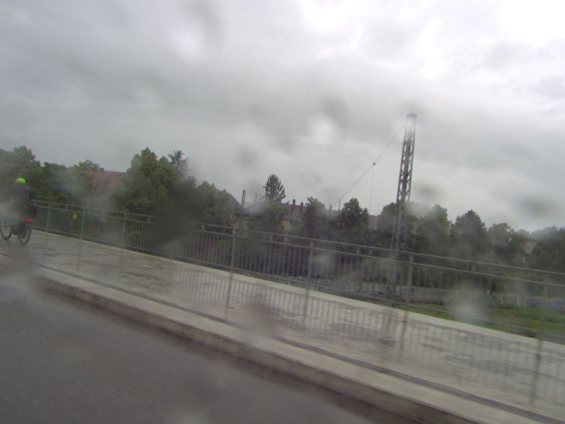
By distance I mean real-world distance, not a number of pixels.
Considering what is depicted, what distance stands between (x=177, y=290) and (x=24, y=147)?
78.9 metres

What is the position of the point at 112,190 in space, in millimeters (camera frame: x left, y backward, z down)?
(29391, -70562, -3551)

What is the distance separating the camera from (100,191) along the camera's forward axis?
3102 inches

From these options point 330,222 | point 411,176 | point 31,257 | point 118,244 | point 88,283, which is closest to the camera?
point 88,283

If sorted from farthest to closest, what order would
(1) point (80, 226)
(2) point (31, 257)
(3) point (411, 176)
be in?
(3) point (411, 176) > (1) point (80, 226) > (2) point (31, 257)

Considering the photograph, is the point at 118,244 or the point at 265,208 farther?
the point at 265,208

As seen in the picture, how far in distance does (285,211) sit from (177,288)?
233 feet

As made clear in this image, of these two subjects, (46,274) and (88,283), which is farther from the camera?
(46,274)

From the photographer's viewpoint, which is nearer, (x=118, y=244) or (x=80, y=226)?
(x=118, y=244)

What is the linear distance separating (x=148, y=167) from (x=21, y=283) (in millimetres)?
65452

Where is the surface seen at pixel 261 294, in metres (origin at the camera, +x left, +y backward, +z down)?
(0.43, -8.37, 1.67)

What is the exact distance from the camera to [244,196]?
198 ft

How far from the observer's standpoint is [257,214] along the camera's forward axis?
257ft

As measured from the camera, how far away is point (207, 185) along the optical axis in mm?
75006

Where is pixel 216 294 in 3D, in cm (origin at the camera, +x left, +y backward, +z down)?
(126, -766, 153)

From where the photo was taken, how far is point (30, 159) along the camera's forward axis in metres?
72.5

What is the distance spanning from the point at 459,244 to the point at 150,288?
257 feet

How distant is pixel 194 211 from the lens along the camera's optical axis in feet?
245

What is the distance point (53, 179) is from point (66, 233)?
158 ft

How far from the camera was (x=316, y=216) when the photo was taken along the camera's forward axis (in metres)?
64.7

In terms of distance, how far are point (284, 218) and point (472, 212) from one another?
37648 millimetres

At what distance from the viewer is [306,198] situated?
67329mm

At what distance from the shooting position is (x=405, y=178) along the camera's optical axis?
61.8 feet
